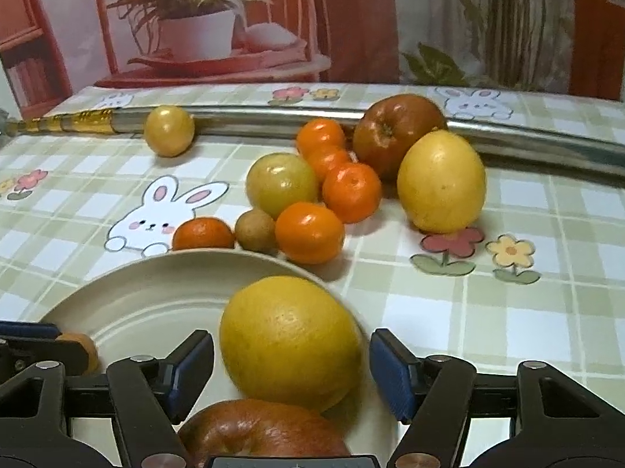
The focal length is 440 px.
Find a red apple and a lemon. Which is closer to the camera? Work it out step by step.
Red apple: at (396, 121), depth ≈ 27.2 cm
Lemon: at (442, 173), depth ≈ 23.1 cm
Comparison: 23.1 < 27.2
Closer: lemon
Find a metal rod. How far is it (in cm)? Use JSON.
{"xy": [518, 147], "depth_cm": 29.5}
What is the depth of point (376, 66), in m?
0.656
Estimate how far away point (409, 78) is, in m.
0.652
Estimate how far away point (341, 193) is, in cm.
26.8
